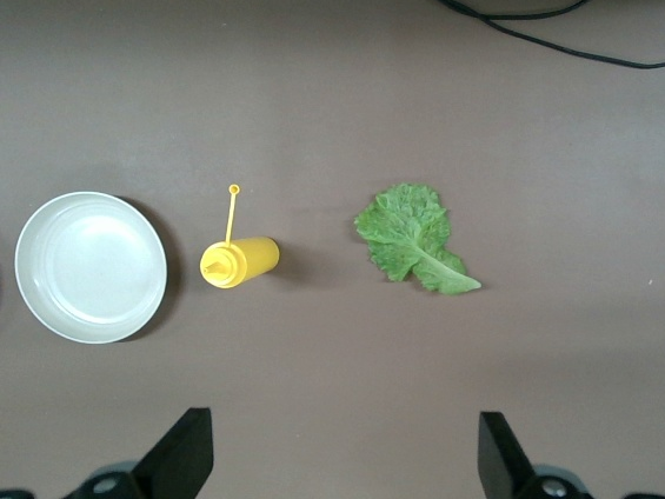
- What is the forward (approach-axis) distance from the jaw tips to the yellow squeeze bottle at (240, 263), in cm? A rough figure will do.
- 30 cm
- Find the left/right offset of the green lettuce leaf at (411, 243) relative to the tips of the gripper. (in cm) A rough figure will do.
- 5 cm to the right
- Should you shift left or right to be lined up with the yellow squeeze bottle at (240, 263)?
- left
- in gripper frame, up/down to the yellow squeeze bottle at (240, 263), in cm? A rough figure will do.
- 2 cm up
